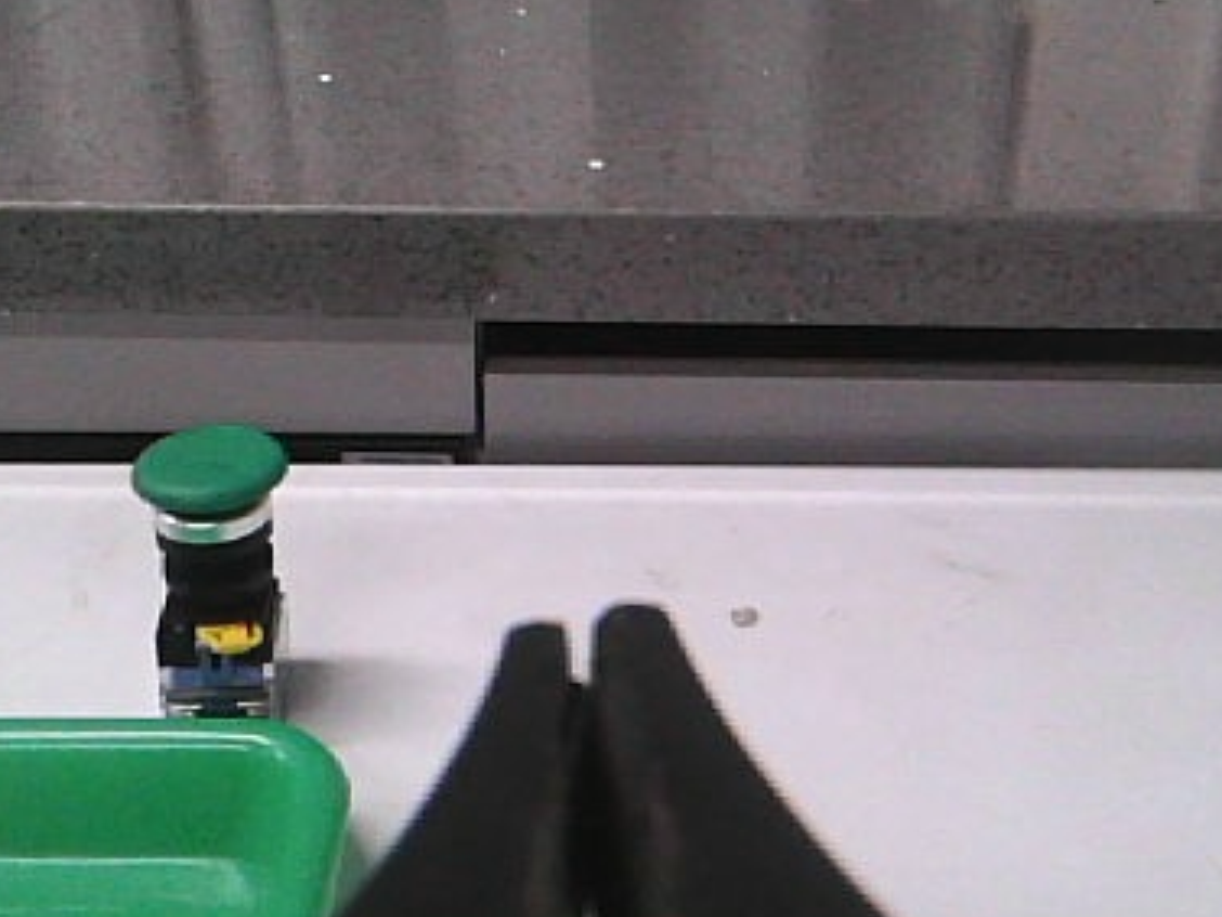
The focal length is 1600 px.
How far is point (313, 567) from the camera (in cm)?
50.3
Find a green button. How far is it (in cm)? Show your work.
Location: (209, 473)
Edges: (134, 473), (284, 473)
Apparent span = 284 - 134 = 150 px
Real span ≈ 3.7 cm
Depth = focal length * real span / apparent span = 1600 * 3.7 / 150 = 39.5 cm
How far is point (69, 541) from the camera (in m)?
0.52
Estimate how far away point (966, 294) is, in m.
0.53
